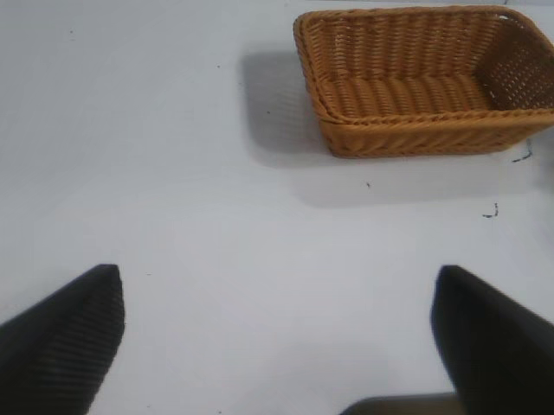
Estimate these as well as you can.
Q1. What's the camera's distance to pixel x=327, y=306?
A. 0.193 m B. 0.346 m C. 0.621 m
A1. B

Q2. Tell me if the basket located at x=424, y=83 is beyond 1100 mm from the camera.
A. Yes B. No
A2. B

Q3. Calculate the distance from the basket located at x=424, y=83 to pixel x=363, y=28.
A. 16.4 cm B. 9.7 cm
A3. B

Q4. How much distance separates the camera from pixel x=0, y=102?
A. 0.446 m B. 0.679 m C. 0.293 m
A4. A

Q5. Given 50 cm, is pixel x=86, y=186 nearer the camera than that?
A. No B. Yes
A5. B

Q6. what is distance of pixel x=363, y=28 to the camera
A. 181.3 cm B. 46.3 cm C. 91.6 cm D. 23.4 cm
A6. B

